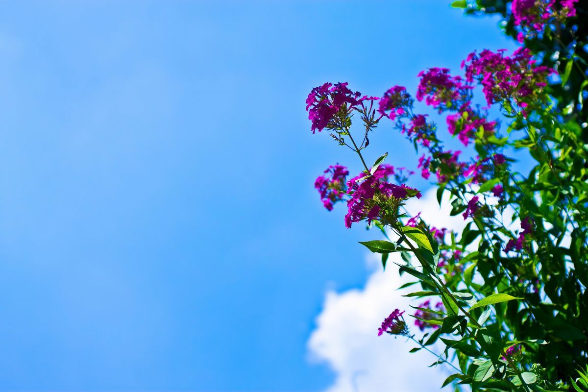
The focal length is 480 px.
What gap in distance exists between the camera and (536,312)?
288 centimetres

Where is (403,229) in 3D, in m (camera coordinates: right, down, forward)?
(0.47, 0.14, 2.05)

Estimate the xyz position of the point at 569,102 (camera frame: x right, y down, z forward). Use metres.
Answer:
(2.38, -0.81, 4.13)

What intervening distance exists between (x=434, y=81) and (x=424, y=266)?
2260 mm

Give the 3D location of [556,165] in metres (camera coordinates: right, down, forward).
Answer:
(1.89, -0.22, 3.44)

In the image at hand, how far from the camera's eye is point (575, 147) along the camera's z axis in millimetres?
3443

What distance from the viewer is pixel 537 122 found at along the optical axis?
340 cm

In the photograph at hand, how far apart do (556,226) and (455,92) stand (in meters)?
1.32

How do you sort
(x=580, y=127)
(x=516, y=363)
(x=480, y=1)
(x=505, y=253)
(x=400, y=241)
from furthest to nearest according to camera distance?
1. (x=480, y=1)
2. (x=580, y=127)
3. (x=505, y=253)
4. (x=516, y=363)
5. (x=400, y=241)

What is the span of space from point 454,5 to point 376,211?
13.2ft

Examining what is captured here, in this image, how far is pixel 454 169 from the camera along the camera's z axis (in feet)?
12.0

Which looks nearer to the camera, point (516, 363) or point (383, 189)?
point (383, 189)

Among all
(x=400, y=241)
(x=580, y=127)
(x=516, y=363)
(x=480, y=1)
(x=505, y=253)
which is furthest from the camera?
(x=480, y=1)

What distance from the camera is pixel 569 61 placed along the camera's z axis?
3.78 metres

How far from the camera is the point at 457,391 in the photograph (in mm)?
4309

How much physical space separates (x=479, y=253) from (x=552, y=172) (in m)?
0.76

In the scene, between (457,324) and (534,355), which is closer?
(457,324)

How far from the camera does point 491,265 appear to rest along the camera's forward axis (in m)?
3.29

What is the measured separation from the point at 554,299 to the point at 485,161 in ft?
3.51

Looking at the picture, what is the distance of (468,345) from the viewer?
91.4 inches

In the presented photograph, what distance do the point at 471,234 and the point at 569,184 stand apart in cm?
71

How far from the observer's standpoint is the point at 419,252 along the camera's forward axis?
2047mm

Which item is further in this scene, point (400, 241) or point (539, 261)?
point (539, 261)
